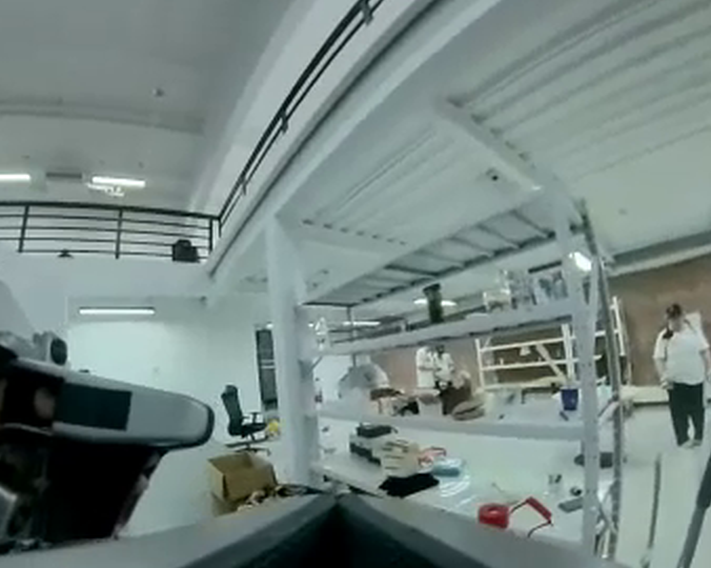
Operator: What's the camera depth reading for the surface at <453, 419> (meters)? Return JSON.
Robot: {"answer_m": 1.29}
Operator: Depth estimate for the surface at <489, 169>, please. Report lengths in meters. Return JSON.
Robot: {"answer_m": 2.80}
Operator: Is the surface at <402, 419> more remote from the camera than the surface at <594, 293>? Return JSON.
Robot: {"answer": true}
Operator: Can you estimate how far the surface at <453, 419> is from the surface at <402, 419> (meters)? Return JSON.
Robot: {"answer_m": 0.30}
